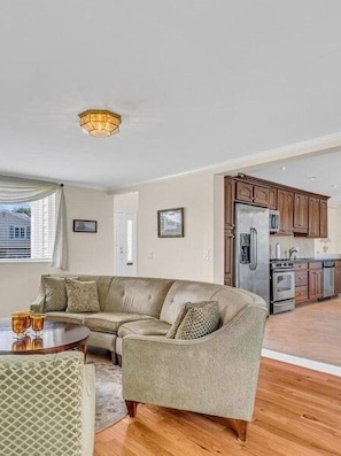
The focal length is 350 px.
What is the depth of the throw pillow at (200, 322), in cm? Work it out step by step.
Endpoints: (178, 324), (220, 324)
Actual size ≈ 28.7 cm
Size in pixels = 220 - 178 = 42 px
Depth = focal length × actual size / size in pixels = 350 × 28.7 / 42 = 239.2 cm
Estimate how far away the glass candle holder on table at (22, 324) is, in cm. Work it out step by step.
Endpoints: (20, 311), (20, 338)
Actual size ≈ 20.7 cm
Size in pixels = 338 - 311 = 27 px
Depth = focal length × actual size / size in pixels = 350 × 20.7 / 27 = 268.3 cm
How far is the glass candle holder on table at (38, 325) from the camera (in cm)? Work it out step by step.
Endpoints: (39, 313), (36, 337)
Actual size ≈ 18.8 cm
Size in pixels = √((39 - 36)² + (337 - 313)²) = 24 px
Depth = focal length × actual size / size in pixels = 350 × 18.8 / 24 = 274.2 cm
